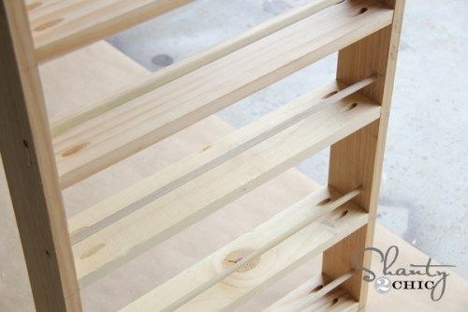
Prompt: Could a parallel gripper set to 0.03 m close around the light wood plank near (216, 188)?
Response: no

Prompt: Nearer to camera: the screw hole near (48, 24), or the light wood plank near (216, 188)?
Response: screw hole

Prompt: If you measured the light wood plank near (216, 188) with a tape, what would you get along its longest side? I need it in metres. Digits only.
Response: 0.53

